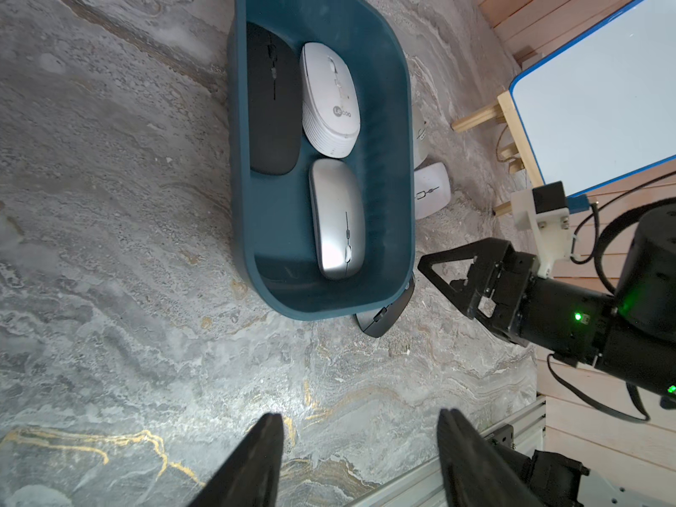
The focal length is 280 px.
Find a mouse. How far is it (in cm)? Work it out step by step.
Position in the image: (338, 212)
Edges: (333, 159), (344, 277)
Size in the image = √((344 − 333)² + (277 − 159)²) = 119 px
Actual size ≈ 10.8 cm
Depth = focal length × actual size ÷ size in the image = 280 × 10.8 ÷ 119 = 25.4 cm
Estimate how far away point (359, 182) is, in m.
0.301
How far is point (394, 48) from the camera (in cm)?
26.3
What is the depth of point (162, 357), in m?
0.197
